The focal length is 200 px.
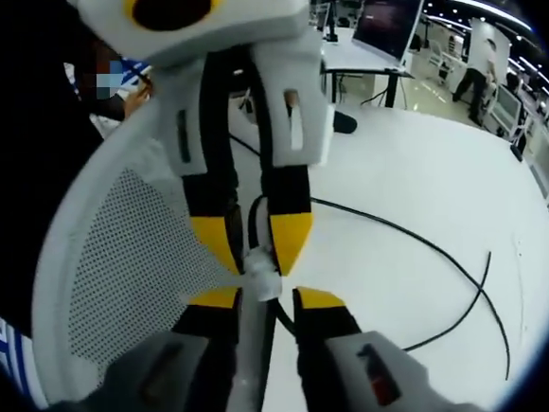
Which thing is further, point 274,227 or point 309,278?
point 309,278

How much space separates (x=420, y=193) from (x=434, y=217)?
0.056 meters

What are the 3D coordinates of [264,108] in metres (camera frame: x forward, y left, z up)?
(0.079, 0.004, 0.042)

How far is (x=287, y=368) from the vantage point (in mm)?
187

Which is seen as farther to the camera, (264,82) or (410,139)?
(410,139)

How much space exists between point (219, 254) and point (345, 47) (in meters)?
0.702

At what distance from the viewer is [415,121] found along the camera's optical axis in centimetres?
44.4

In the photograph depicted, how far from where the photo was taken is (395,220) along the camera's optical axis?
11.27 inches

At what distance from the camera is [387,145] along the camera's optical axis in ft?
1.279

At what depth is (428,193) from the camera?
305mm

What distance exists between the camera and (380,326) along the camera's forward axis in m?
0.201

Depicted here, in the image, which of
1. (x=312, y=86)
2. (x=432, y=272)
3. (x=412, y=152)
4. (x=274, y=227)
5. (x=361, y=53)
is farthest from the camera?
(x=361, y=53)

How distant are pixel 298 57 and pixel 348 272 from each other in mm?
259

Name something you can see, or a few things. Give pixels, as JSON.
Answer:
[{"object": "thin black cable", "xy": [416, 237]}]

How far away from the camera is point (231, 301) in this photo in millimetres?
91

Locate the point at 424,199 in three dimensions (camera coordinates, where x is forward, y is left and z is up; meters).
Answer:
(0.299, -0.284, 0.011)

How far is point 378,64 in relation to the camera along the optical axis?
35.8 centimetres

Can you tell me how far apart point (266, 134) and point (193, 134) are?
1.35 inches
